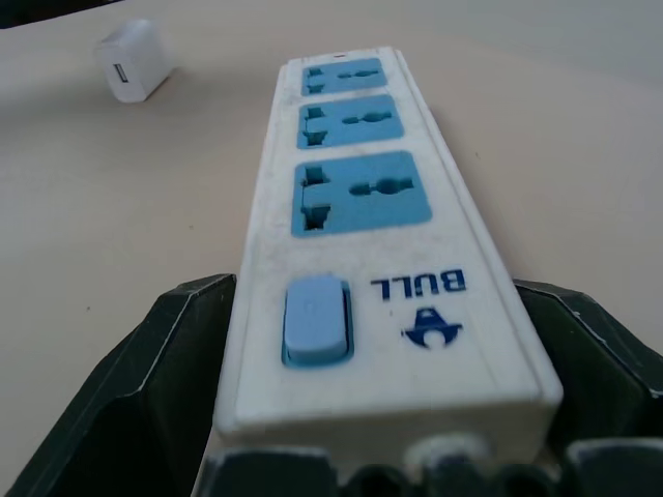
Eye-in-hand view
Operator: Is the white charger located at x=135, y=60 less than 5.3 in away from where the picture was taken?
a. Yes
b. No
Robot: b. No
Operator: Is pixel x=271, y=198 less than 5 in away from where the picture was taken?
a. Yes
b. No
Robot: a. Yes
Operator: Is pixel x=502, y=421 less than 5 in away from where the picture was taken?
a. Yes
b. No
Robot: a. Yes
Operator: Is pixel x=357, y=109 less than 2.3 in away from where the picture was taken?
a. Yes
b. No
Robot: b. No
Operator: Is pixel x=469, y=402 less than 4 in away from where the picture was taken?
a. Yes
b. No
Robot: a. Yes
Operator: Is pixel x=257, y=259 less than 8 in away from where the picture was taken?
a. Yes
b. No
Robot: a. Yes
